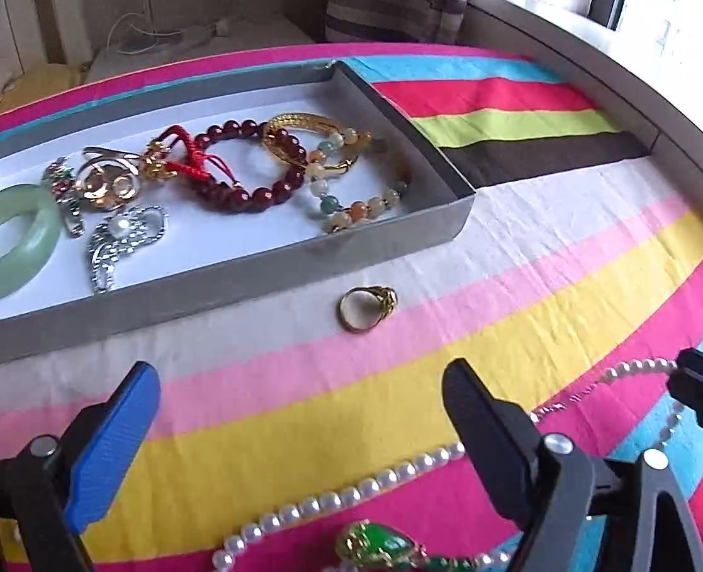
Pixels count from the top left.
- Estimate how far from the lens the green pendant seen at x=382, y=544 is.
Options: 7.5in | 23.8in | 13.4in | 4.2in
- 4.2in
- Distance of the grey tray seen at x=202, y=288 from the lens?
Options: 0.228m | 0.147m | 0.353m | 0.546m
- 0.147m
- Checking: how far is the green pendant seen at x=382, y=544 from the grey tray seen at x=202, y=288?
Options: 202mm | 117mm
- 117mm
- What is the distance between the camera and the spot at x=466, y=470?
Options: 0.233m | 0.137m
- 0.137m
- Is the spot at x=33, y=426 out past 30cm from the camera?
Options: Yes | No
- No
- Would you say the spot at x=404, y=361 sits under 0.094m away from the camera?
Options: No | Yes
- No
